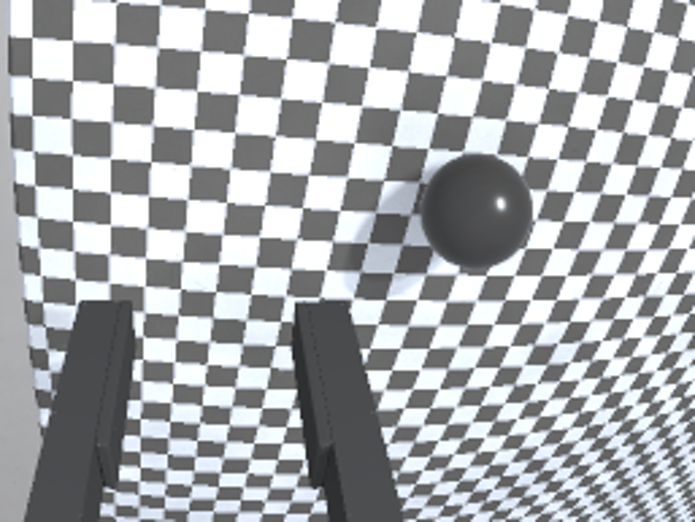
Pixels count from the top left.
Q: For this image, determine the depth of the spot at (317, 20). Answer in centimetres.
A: 19
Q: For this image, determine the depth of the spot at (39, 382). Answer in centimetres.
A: 26
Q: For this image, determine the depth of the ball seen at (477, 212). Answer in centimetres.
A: 20
